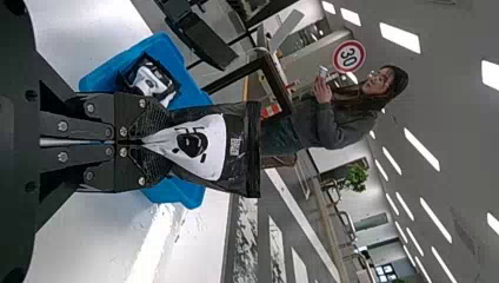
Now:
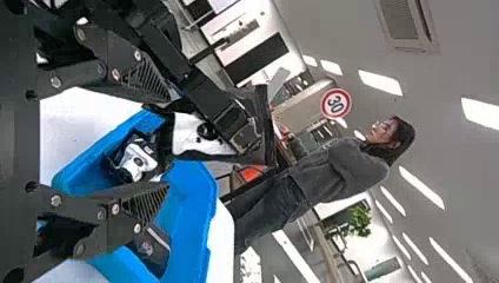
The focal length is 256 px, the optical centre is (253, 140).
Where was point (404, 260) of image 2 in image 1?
[392, 215]
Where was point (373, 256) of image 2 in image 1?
[364, 210]
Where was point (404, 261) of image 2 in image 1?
[392, 216]
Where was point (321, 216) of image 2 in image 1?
[320, 169]
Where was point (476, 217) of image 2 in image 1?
[468, 181]
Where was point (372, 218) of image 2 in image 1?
[369, 176]
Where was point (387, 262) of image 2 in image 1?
[376, 216]
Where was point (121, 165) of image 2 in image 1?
[135, 84]
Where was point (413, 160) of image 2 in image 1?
[419, 123]
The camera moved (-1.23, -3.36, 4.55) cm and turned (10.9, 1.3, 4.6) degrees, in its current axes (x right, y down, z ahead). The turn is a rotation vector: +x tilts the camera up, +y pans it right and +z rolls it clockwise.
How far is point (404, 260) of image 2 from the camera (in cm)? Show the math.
Same point in image 1: (392, 215)
Lens distortion: small
Corrected for the turn = (392, 215) rotated by (-10.9, -1.3, -4.6) degrees = (402, 258)
Disparity in x = 402 - 404 = -2 px, too small to triangulate
Depth ≈ 658.3 cm
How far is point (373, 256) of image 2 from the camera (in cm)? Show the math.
Same point in image 1: (364, 210)
Lens distortion: small
Corrected for the turn = (364, 210) rotated by (-10.9, -1.3, -4.6) degrees = (372, 255)
Disparity in x = 372 - 373 = -1 px, too small to triangulate
Depth ≈ 674.8 cm
